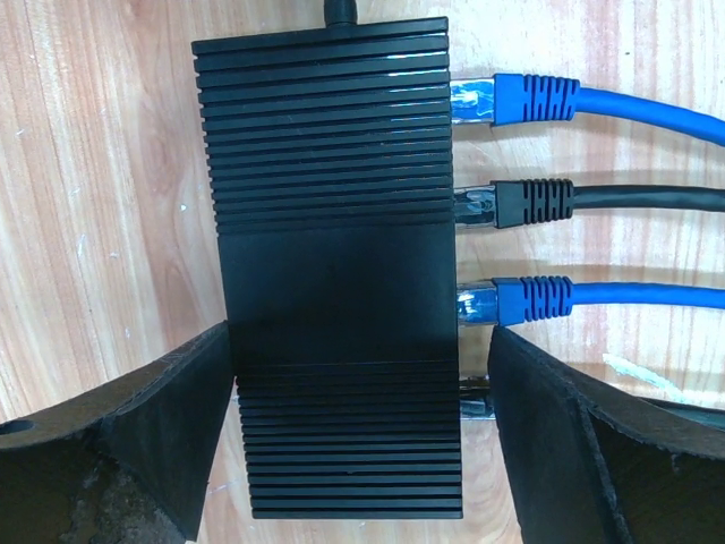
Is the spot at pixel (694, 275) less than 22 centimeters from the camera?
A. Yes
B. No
A

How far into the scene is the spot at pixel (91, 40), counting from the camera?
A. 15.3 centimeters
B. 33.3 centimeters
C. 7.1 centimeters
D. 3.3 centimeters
A

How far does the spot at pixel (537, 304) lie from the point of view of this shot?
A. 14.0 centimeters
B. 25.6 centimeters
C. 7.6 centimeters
A

